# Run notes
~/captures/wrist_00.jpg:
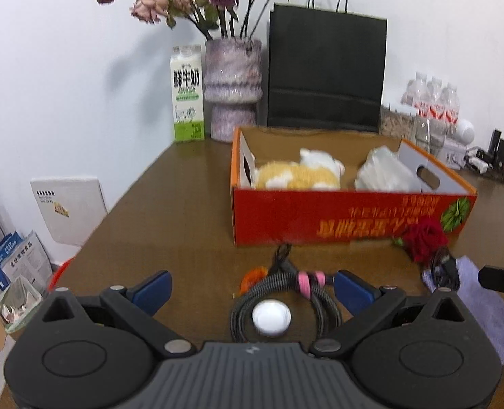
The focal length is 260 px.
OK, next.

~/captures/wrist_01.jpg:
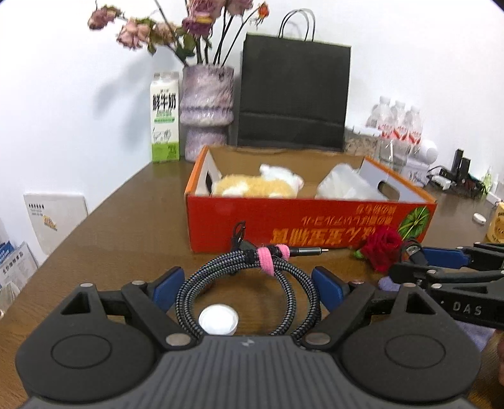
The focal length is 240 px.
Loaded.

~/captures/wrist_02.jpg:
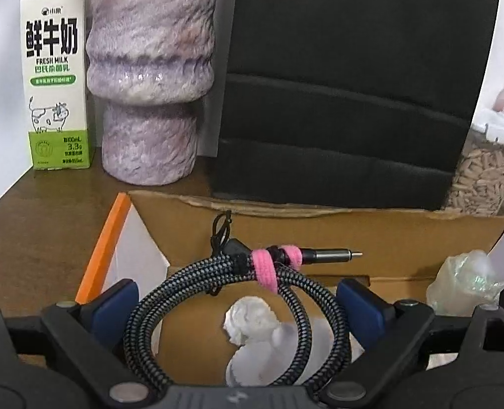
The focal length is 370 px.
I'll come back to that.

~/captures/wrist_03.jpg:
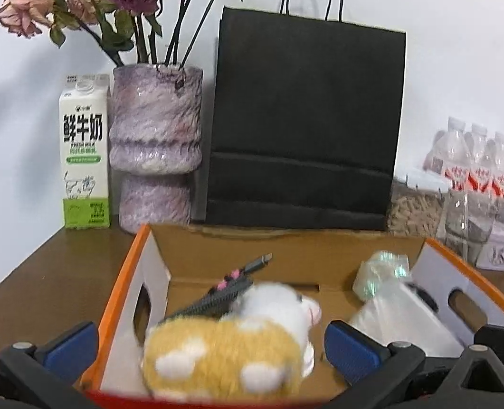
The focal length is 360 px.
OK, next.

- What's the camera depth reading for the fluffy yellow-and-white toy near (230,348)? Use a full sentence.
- The fluffy yellow-and-white toy near (230,348) has a depth from the camera of 19 centimetres.
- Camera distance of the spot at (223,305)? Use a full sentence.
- The spot at (223,305) lies at roughly 24 centimetres from the camera.
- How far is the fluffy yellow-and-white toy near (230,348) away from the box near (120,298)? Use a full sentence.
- Measured point to point, the fluffy yellow-and-white toy near (230,348) and the box near (120,298) are 8 centimetres apart.
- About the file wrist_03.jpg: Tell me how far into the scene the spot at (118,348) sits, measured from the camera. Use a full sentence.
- The estimated depth of the spot at (118,348) from the camera is 18 centimetres.
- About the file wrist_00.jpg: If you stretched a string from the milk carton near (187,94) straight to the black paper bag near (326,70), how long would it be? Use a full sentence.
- The vector from the milk carton near (187,94) to the black paper bag near (326,70) has a length of 31 centimetres.
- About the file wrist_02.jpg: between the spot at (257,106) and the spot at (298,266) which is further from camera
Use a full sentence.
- Depth comparison of the spot at (257,106) and the spot at (298,266): the farther is the spot at (257,106).
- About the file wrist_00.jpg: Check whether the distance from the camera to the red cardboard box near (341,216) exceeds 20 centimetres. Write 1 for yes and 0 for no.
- 1
